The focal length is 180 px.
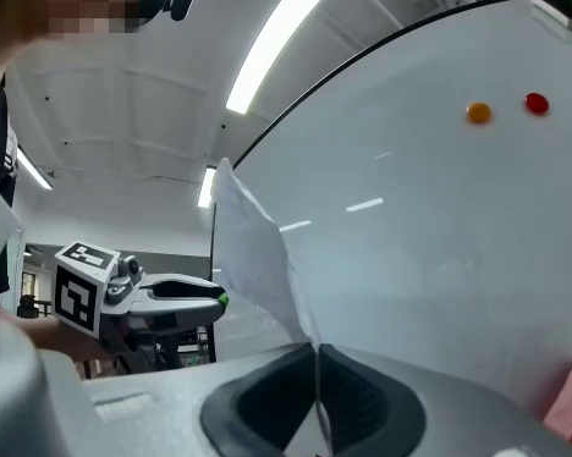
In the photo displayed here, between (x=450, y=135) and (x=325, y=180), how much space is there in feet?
0.660

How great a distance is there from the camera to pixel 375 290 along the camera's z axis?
0.205m

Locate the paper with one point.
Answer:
(252, 247)

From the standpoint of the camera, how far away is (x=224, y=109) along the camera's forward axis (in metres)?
2.585

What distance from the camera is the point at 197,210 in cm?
424.0

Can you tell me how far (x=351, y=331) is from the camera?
0.707ft

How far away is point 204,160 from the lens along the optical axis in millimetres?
3443

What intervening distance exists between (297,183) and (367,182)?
15.7cm

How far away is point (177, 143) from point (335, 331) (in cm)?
381.8

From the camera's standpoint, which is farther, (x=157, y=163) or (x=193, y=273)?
(x=193, y=273)

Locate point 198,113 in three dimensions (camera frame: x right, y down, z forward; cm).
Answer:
(-137.6, -177.0, 259.0)

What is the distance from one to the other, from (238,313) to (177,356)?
200.0 cm

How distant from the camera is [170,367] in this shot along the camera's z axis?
1577 mm

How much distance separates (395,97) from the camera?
24.0 centimetres

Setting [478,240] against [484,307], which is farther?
[478,240]

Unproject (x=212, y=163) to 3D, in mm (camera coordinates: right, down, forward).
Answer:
(-1444, -1269, 3513)

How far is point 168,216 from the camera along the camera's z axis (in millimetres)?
3934
